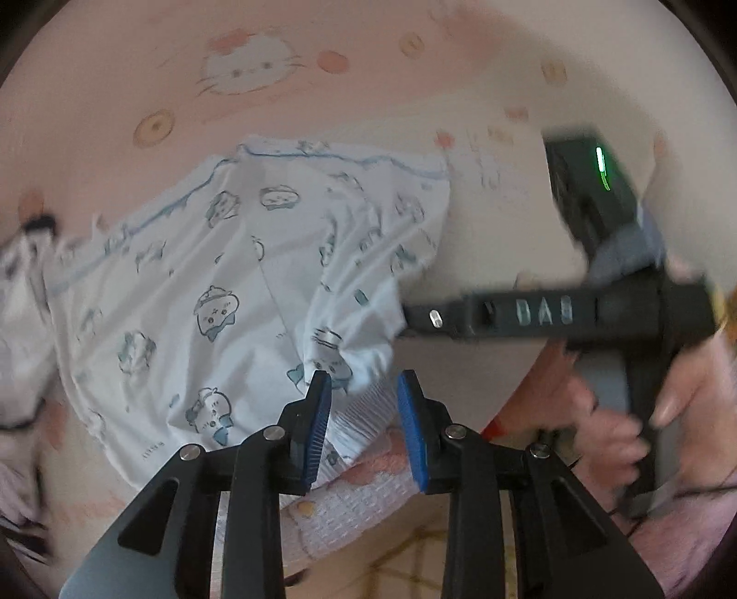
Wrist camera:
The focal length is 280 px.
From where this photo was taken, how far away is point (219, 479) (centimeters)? 6 cm
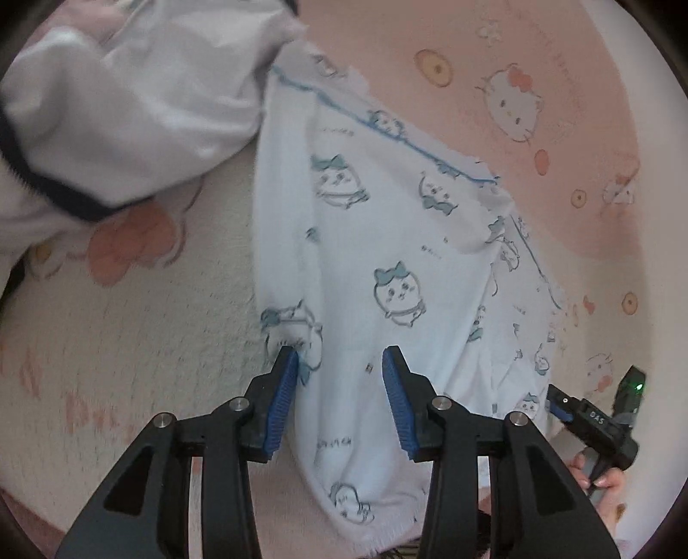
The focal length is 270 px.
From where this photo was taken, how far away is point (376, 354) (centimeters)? 14 cm
